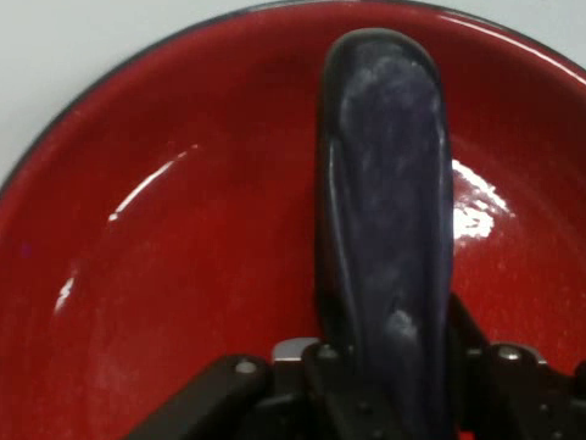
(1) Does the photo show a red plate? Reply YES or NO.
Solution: YES
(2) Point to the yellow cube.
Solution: yellow cube not found
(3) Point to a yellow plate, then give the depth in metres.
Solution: not found
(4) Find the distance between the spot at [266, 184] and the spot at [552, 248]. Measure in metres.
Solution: 0.099
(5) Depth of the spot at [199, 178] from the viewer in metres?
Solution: 0.260
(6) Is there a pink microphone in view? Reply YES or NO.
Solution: NO
